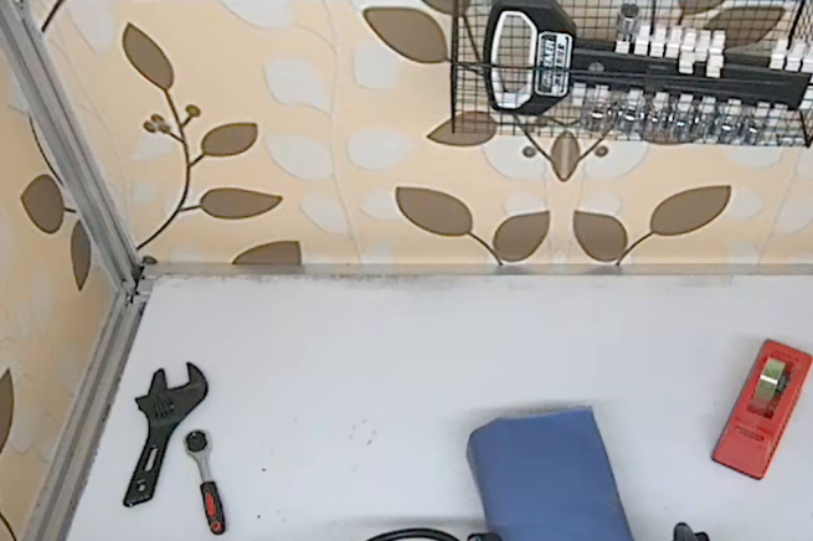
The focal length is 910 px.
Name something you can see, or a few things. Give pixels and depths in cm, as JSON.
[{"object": "black socket set tool", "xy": [647, 82], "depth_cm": 86.8}, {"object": "black adjustable wrench", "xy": [161, 406], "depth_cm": 107.3}]
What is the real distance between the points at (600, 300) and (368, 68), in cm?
43.4
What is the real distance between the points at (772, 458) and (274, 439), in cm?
56.6
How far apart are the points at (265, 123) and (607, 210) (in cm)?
43.8
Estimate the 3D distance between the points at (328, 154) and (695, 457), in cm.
57.2
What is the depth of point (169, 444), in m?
1.05
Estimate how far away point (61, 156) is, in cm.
110.2
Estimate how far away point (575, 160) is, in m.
1.13
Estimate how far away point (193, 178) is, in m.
1.16
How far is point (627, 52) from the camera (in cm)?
83.8
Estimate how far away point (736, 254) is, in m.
1.25
